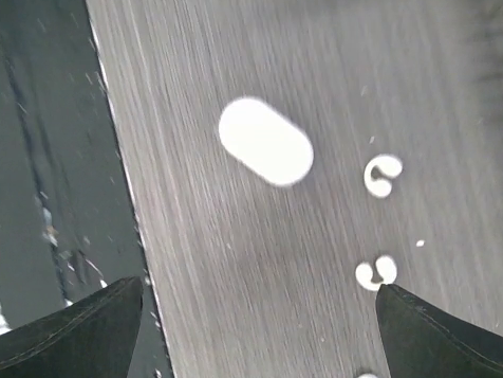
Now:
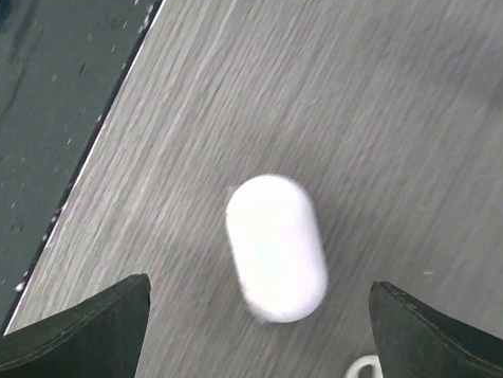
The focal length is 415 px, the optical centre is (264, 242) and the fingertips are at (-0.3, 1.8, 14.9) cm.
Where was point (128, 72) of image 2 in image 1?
[113, 118]
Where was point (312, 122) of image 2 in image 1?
[230, 64]
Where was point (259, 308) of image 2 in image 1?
[285, 184]
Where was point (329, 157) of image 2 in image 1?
[254, 73]
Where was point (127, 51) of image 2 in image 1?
[105, 108]
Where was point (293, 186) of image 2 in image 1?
[248, 99]
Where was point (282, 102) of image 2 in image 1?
[205, 65]
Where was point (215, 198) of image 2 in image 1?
[212, 146]
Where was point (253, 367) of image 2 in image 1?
[310, 223]
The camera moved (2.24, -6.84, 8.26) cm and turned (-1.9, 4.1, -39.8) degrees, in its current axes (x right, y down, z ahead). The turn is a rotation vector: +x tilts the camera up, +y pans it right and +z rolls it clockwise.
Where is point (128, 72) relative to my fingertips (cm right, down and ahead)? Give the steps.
Same point in image 1: (113, 118)
Lens distortion: small
Corrected for the turn = (113, 118) rotated by (1.9, -4.1, 39.8) degrees = (203, 21)
Parallax in x = 203 − 128 = 75 px
Pixels from centre = 203 − 264 = -61 px
Depth = (focal length × move right − pixels from centre × move ahead) ÷ parallax = (415 × 2.24 − (-61) × 8.26) ÷ 75 = (929.6 − (-503.86)) ÷ 75 = 1433.46 ÷ 75 = 19.1 cm
Right of the camera = (x − centre x) × depth ÷ focal length = (128 − 264) × 19.1 ÷ 415 = -6.3 cm
Down from the camera = (y − centre y) × depth ÷ focal length = (72 − 242) × 19.1 ÷ 415 = -7.8 cm
From the fingertips = (right, down, depth) − fingertips = (-6.3, -7.8, 19.1) − (-0.3, 1.8, 14.9) = (-6.0, -9.6, 4.2) cm
If I closed now, would that point be between the fingertips? no
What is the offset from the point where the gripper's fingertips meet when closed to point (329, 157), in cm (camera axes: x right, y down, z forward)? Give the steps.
Same point in image 1: (254, 73)
Lens distortion: small
Corrected for the turn = (254, 73) rotated by (1.9, -4.1, 39.8) degrees = (342, 82)
Parallax in y = 82 − 157 = -75 px
Pixels from centre = 82 − 242 = -160 px
Depth = (focal length × move down − pixels from centre × move ahead) ÷ parallax = (415 × (-6.84) − (-160) × 8.26) ÷ (-75) = (-2838.6 − (-1321.6)) ÷ (-75) = -1517 ÷ (-75) = 20.2 cm
Right of the camera = (x − centre x) × depth ÷ focal length = (329 − 264) × 20.2 ÷ 415 = 3.2 cm
Down from the camera = (y − centre y) × depth ÷ focal length = (157 − 242) × 20.2 ÷ 415 = -4.1 cm
From the fingertips = (right, down, depth) − fingertips = (3.2, -4.1, 20.2) − (-0.3, 1.8, 14.9) = (3.5, -5.9, 5.3) cm
If I closed now, would that point be between the fingertips? no
